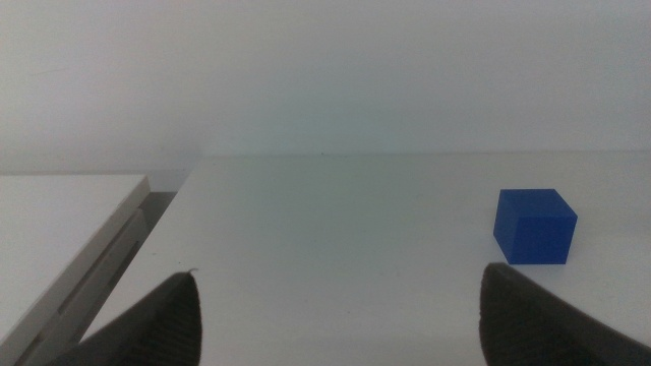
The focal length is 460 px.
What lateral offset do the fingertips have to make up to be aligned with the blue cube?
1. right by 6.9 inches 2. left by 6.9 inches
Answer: 1. right by 6.9 inches
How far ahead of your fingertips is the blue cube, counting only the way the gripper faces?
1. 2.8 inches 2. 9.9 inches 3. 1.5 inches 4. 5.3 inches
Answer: 2. 9.9 inches
